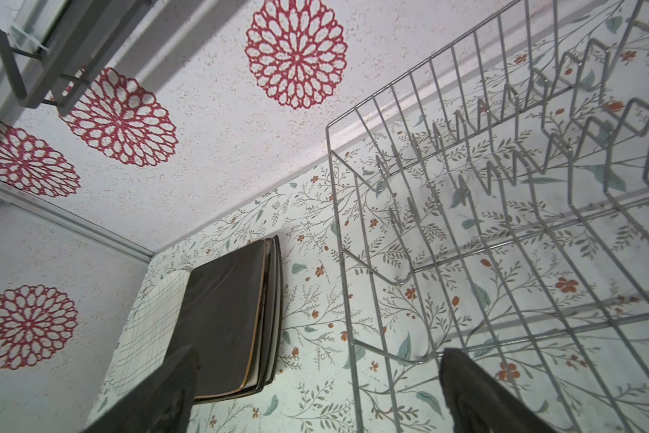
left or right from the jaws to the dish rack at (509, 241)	Right.
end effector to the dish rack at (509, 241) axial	6.1 inches.
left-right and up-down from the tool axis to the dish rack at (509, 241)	Right 7.6 inches, then down 1.8 inches.
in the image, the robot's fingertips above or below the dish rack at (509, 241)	Below.
